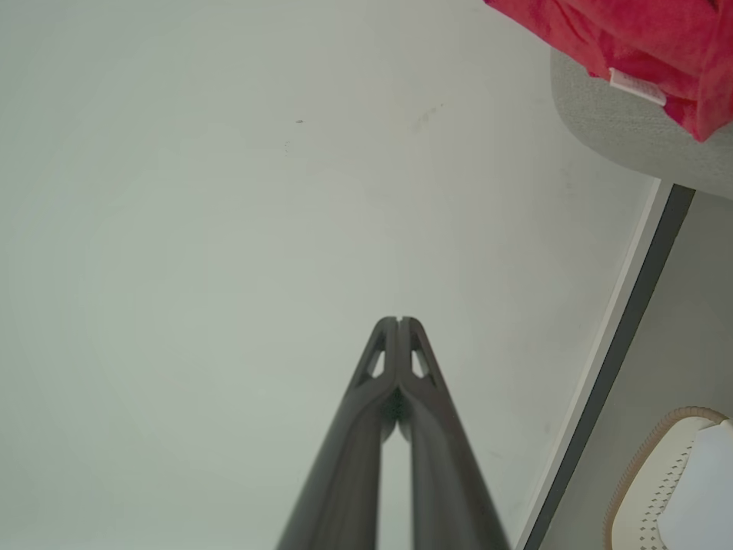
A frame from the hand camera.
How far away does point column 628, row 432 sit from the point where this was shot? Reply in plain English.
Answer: 63.5 centimeters or so.
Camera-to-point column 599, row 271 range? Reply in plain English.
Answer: It's 58.6 centimeters away.
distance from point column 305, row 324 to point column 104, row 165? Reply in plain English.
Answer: Around 36.1 centimeters.
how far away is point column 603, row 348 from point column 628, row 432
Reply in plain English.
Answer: Just about 17.7 centimeters.
